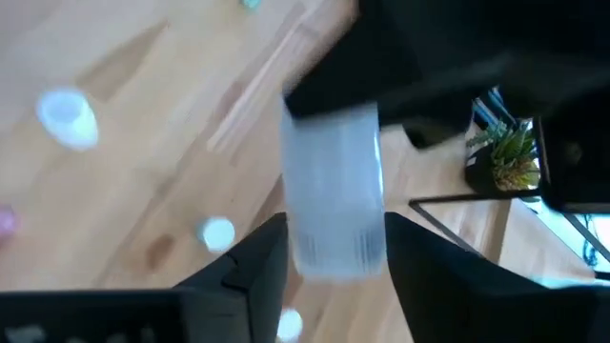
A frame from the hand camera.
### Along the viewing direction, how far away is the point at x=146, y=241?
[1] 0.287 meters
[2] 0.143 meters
1

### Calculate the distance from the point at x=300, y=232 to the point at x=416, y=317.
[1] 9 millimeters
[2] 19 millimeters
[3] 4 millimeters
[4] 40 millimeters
4

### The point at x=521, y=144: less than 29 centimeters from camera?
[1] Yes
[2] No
2

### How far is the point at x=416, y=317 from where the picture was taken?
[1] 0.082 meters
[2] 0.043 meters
1

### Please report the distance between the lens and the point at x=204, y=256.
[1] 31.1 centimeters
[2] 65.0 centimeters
1

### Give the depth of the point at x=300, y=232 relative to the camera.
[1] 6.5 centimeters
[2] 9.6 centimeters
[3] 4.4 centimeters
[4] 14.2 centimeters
2

